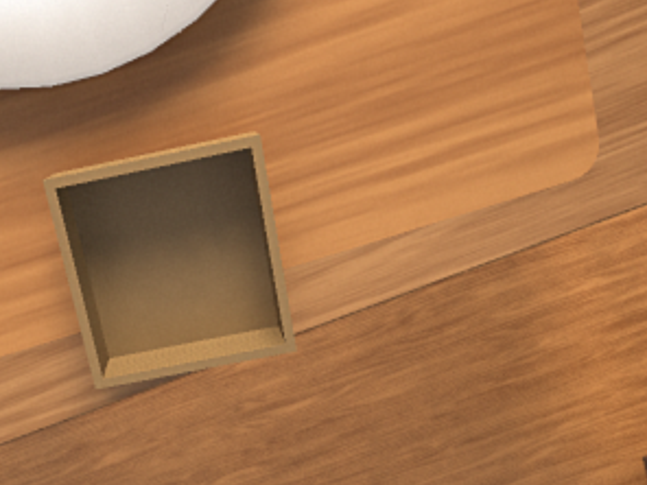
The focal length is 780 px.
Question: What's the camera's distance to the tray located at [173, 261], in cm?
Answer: 37.9

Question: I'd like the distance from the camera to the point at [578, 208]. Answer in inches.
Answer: 16.2

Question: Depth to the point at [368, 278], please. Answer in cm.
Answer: 40.0

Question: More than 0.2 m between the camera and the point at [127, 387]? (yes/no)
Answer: yes

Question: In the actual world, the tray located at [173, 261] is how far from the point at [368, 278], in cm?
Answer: 9.7

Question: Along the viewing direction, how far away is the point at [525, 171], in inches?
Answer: 15.9

